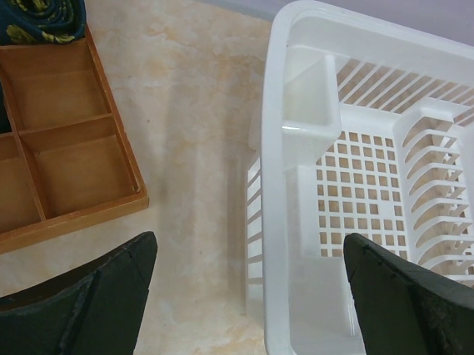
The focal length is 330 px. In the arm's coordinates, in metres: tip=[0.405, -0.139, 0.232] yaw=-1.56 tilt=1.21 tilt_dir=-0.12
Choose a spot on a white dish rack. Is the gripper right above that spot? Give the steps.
White dish rack: at (381, 139)
Spot straight below the gripper: (190, 279)
Error right in the image ≈ 0.253 m
Error up in the image ≈ 0.195 m
Image right, in the arm's axes = (cos(yaw), sin(yaw)) = (cos(-1.56), sin(-1.56)) = (0.011, -1.000)
Image up, in the arm's axes = (-sin(yaw), cos(yaw)) = (1.000, 0.011)
Move = error right × image right + error up × image up = 0.253 × (0.011, -1.000) + 0.195 × (1.000, 0.011) = (0.198, -0.251) m
Target = tip + move = (0.405, -0.139) + (0.198, -0.251) = (0.603, -0.390) m
Length of the move = √(0.198² + (-0.251)²) = 0.320 m
Lined up (within 0.02 m)? 0.320 ≥ 0.02, so no
